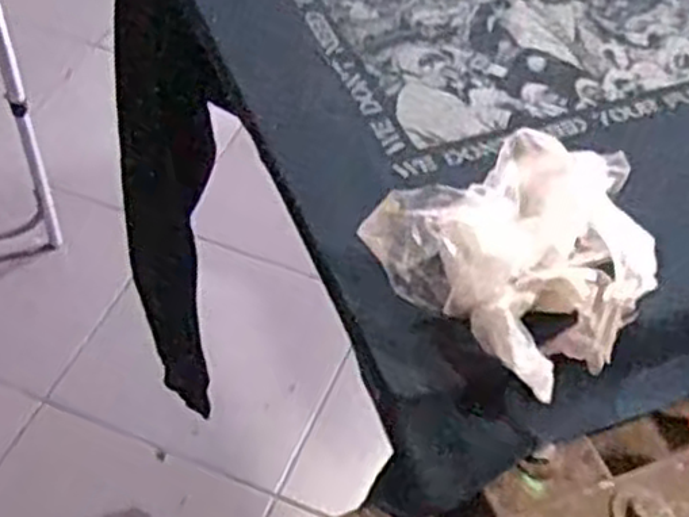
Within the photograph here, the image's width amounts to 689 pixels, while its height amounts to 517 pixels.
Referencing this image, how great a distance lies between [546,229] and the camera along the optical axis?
44.6cm

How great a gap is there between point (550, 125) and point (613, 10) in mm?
124

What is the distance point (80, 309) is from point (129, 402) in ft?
0.595

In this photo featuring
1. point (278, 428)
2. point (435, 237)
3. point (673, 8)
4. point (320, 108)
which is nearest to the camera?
point (435, 237)

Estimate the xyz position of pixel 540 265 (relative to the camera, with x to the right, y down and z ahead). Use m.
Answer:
(0.089, 0.003, 0.437)

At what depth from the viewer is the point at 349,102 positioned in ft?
1.822

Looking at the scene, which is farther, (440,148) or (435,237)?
(440,148)

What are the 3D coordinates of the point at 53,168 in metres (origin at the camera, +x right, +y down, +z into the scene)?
(-0.567, -0.175, 1.846)

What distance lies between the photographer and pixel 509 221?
1.451ft

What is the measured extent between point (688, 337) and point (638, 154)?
0.117 metres

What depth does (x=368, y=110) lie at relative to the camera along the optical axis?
0.553 meters

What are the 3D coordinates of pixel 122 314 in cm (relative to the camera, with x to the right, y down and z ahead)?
(-34.3, 8.7, 146.5)

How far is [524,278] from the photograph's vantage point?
0.434m

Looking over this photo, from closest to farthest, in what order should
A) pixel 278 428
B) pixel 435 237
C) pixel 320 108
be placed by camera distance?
pixel 435 237 → pixel 320 108 → pixel 278 428

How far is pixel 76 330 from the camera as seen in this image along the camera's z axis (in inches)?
57.84

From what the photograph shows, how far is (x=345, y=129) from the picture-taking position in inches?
21.23

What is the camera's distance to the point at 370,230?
0.445 meters

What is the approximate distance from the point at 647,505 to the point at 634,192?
0.710 feet

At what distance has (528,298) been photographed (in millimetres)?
433

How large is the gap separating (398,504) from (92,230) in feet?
3.888

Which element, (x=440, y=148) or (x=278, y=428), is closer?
(x=440, y=148)

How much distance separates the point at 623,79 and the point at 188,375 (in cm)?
72.7

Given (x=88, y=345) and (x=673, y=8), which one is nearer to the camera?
(x=673, y=8)
